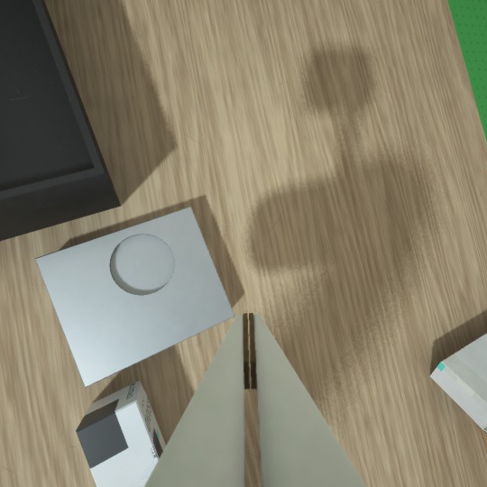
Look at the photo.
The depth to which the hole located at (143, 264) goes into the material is 0.5cm.
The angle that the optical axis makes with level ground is 72 deg.
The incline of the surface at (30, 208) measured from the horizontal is 90 deg.
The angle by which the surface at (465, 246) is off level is 0 deg.
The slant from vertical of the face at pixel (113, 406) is 0 deg.
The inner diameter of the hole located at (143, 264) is 3.9cm.
